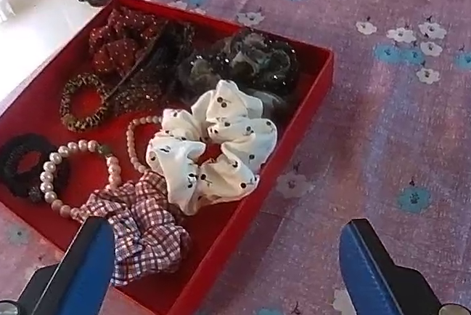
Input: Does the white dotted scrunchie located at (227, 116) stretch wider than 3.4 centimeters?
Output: yes
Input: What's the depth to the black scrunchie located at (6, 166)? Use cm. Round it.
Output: Depth: 35 centimeters.
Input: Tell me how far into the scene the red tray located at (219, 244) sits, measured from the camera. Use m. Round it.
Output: 0.26 meters, roughly.
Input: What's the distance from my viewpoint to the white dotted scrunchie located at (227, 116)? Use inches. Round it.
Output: Roughly 11 inches from the viewpoint.
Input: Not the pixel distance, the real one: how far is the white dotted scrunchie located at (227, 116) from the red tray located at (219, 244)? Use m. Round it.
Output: My estimate is 0.08 meters.
